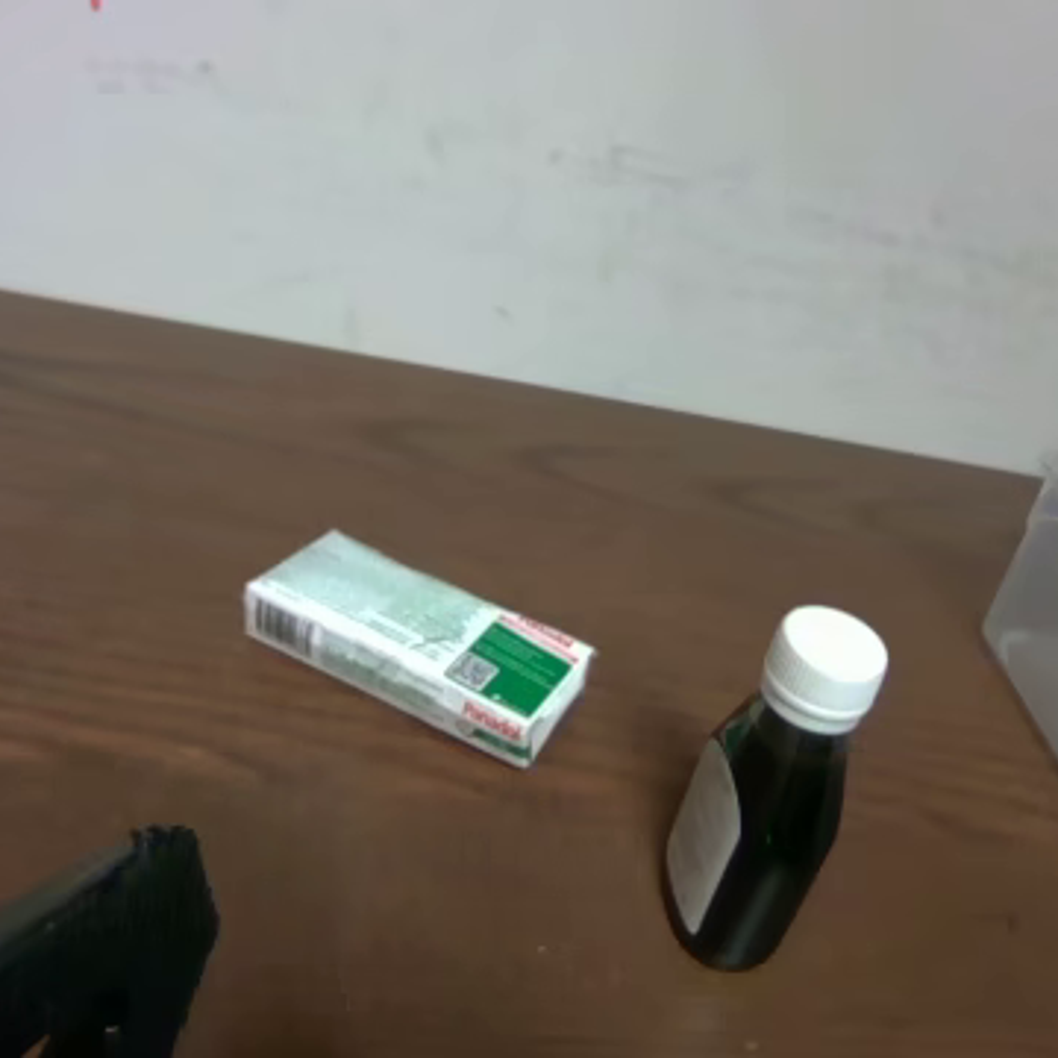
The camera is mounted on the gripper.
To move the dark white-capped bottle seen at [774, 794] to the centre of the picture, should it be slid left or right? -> left
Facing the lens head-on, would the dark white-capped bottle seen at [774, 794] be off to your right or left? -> left
